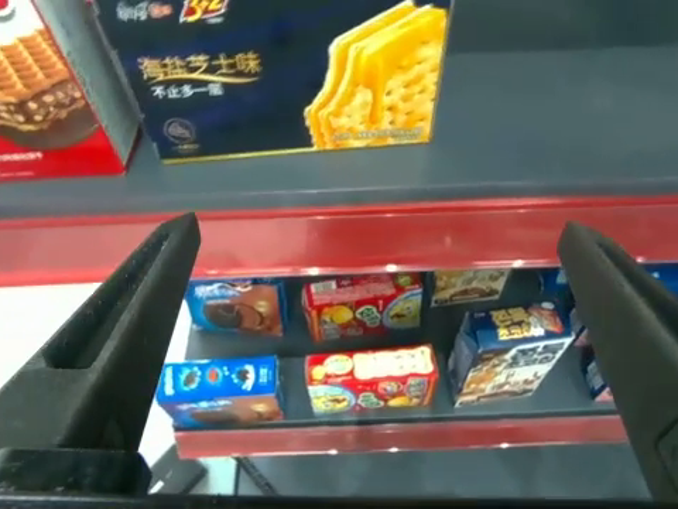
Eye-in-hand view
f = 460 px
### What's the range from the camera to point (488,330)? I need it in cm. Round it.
That's 48 centimetres.

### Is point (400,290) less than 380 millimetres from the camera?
nope

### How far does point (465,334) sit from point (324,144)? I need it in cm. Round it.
My estimate is 31 centimetres.

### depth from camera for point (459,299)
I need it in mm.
630 millimetres or so.

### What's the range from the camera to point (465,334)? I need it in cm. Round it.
That's 50 centimetres.

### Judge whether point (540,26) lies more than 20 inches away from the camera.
nope

